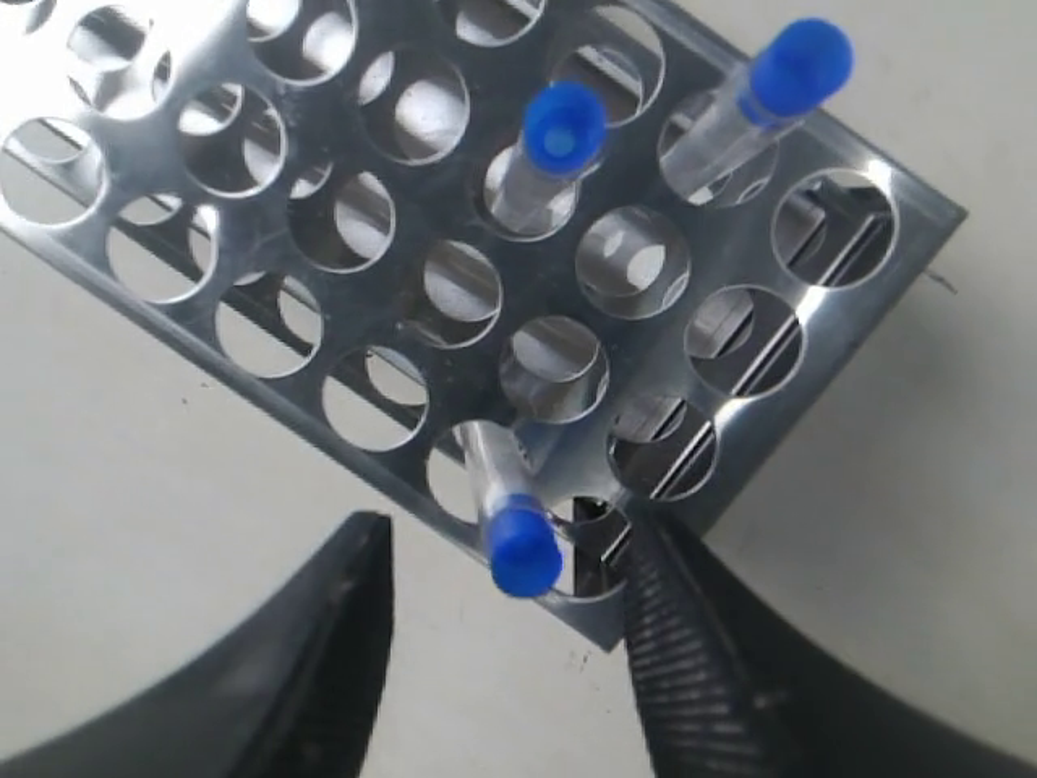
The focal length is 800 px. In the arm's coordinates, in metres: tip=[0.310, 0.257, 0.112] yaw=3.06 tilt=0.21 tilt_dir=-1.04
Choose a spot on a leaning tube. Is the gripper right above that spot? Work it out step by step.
Leaning tube: pixel (506, 488)
Spot straight below the gripper: (515, 556)
Gap right in the picture ≈ -0.003 m
Gap up in the picture ≈ 0.006 m
Picture right, in the arm's axes = (cos(yaw), sin(yaw)) = (cos(3.06), sin(3.06)) = (-0.997, 0.082)
Picture up, in the arm's axes = (-sin(yaw), cos(yaw)) = (-0.082, -0.997)
Move = gap right * picture right + gap up * picture up = -0.003 * (-0.997, 0.082) + 0.006 * (-0.082, -0.997) = (0.002, -0.006) m
Goal = tip + move = (0.310, 0.257) + (0.002, -0.006) = (0.312, 0.251) m
Distance to move = sqrt(0.002^2 + (-0.006)^2) = 0.006 m
Lined up (within 0.02 m)? 0.006 < 0.02, so yes
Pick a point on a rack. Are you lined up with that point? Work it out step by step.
Rack: pixel (196, 310)
Spot straight below the gripper: (515, 556)
Gap right in the picture ≈ -0.068 m
Gap up in the picture ≈ 0.032 m
Picture right, in the arm's axes = (cos(yaw), sin(yaw)) = (cos(3.06), sin(3.06)) = (-0.997, 0.082)
Picture up, in the arm's axes = (-sin(yaw), cos(yaw)) = (-0.082, -0.997)
Move = gap right * picture right + gap up * picture up = -0.068 * (-0.997, 0.082) + 0.032 * (-0.082, -0.997) = (0.065, -0.037) m
Goal = tip + move = (0.310, 0.257) + (0.065, -0.037) = (0.375, 0.220) m
Distance to move = sqrt(0.065^2 + (-0.037)^2) = 0.075 m
Lined up (within 0.02 m)? 0.075 >= 0.02, so no
